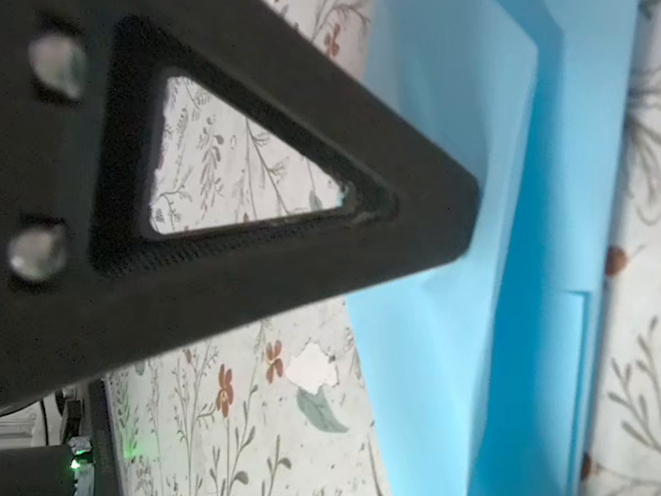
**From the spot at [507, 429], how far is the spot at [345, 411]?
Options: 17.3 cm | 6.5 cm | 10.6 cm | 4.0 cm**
6.5 cm

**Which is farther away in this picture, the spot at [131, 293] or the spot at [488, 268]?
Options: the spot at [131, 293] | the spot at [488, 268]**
the spot at [488, 268]

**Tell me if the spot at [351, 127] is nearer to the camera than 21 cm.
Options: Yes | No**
Yes

